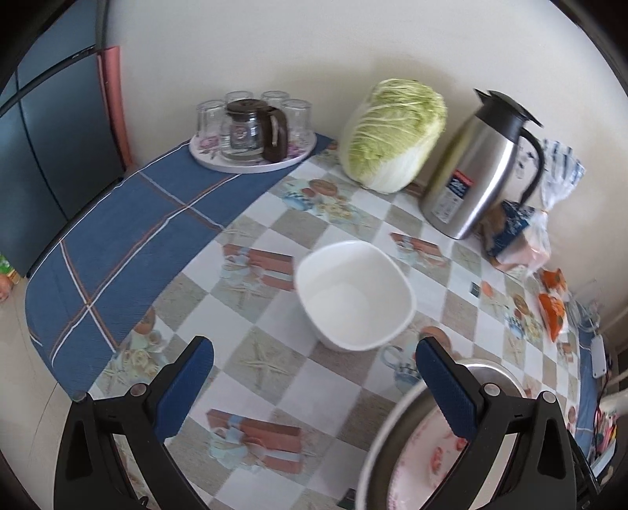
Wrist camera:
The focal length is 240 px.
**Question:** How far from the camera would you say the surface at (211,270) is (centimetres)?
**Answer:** Roughly 27.7 centimetres.

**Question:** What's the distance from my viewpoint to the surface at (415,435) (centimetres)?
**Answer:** It's roughly 15.4 centimetres from the lens.

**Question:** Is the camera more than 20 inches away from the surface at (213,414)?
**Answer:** No

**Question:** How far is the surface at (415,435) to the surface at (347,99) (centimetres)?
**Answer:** Estimated: 58.5 centimetres.

